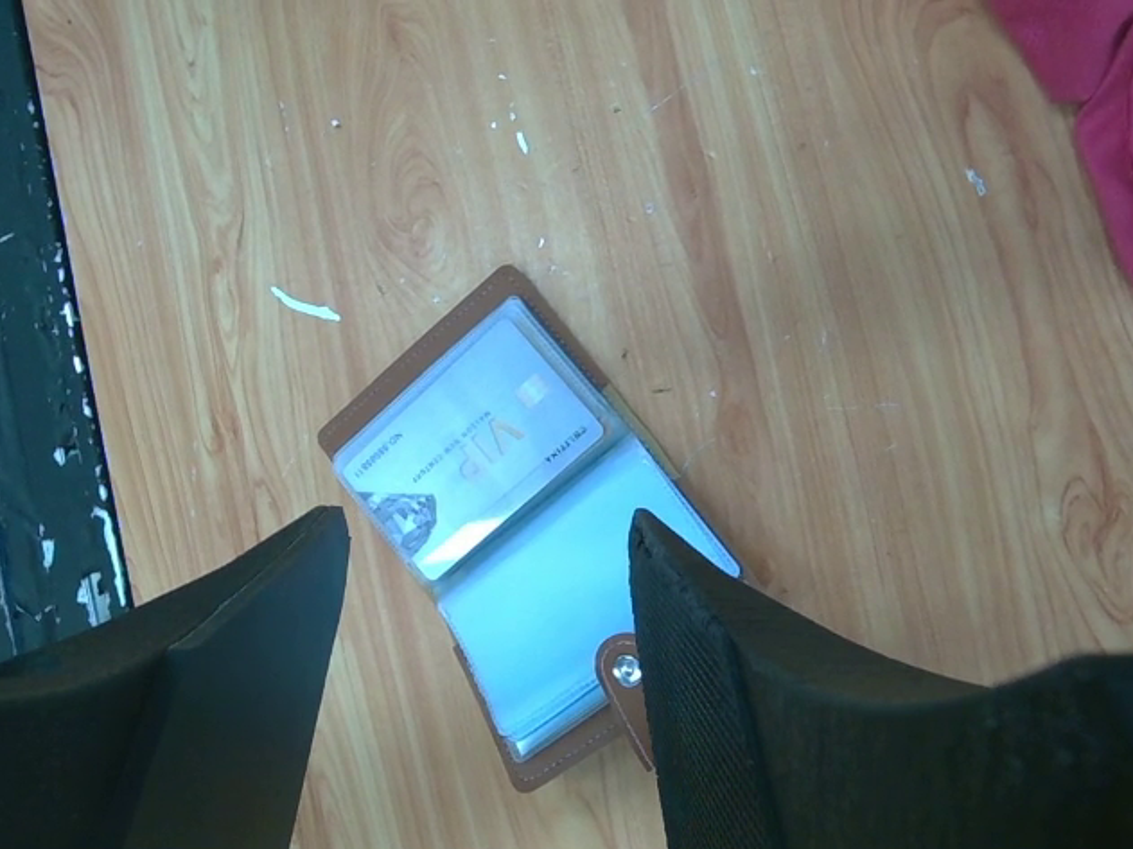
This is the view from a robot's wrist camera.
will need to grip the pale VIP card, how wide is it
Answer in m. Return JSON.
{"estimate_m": 0.055}
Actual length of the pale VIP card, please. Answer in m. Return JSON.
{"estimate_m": 0.085}
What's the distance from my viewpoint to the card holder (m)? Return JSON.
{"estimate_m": 0.270}
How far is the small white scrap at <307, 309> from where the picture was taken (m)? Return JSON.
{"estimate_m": 0.310}
